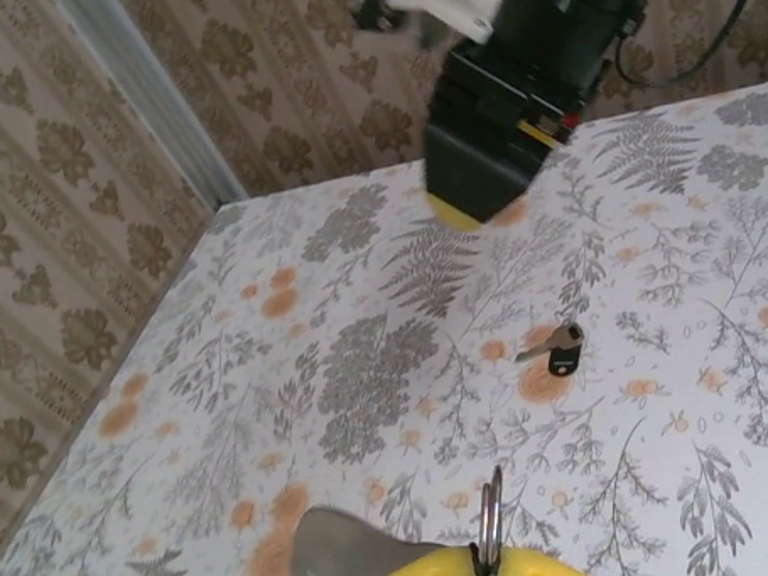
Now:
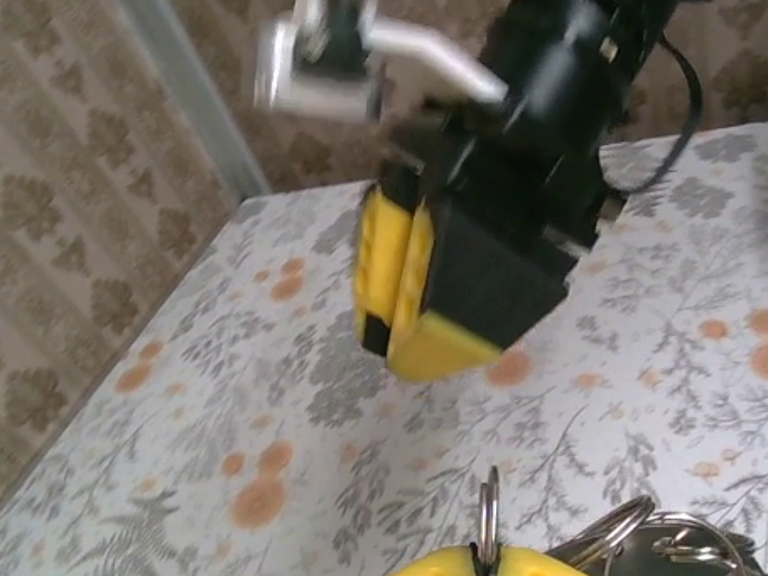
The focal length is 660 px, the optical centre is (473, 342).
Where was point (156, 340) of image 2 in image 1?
[139, 373]
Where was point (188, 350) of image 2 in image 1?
[176, 382]
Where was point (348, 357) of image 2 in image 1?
[359, 378]
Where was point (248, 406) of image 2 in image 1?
[253, 443]
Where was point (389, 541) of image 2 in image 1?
out of view
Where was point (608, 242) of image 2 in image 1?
[636, 224]
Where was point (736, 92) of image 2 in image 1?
[753, 46]
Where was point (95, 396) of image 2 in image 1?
[77, 443]
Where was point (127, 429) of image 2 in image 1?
[117, 480]
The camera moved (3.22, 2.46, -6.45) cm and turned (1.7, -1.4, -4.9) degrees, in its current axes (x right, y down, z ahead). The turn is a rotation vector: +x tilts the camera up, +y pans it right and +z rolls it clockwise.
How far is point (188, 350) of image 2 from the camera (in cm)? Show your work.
In image 1: (176, 382)
Lens distortion: small
With the camera's turn undone = (176, 382) rotated by (-1.7, 1.4, 4.9) degrees = (192, 377)
Shift in y = 377 - 350 = 27 px
Pixels from centre = 377 - 342 = 35 px
Depth = (focal length * move down - pixels from centre * move ahead) / shift = (660 * 2.46 - 35 * (-6.45)) / 27 = (1623.6 - (-225.75)) / 27 = 1849.35 / 27 = 68.5 cm
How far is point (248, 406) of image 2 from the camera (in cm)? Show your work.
In image 1: (253, 443)
Lens distortion: small
With the camera's turn undone = (253, 443) rotated by (-1.7, 1.4, 4.9) degrees = (261, 444)
Shift in y = 444 - 406 = 38 px
Pixels from centre = 444 - 342 = 102 px
Depth = (focal length * move down - pixels from centre * move ahead) / shift = (660 * 2.46 - 102 * (-6.45)) / 38 = (1623.6 - (-657.9)) / 38 = 2281.5 / 38 = 60.0 cm
